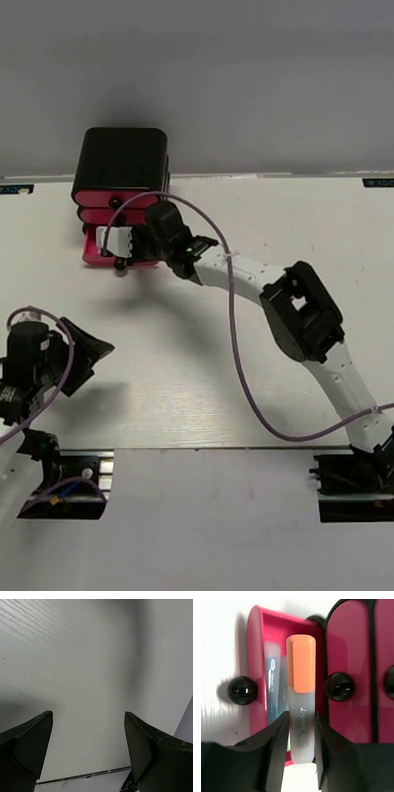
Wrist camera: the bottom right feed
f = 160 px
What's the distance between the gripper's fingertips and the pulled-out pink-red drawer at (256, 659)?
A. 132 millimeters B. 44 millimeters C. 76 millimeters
C
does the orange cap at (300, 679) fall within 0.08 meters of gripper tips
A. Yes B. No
A
